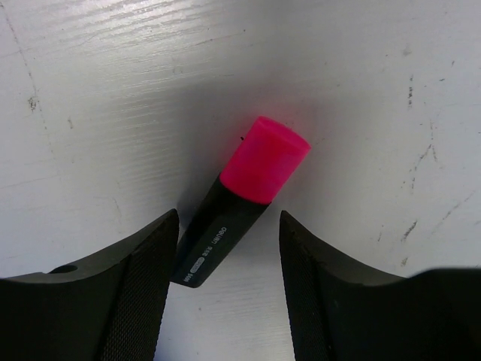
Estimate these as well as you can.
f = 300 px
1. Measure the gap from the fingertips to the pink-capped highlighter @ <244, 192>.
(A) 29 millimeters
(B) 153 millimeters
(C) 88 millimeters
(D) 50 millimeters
A
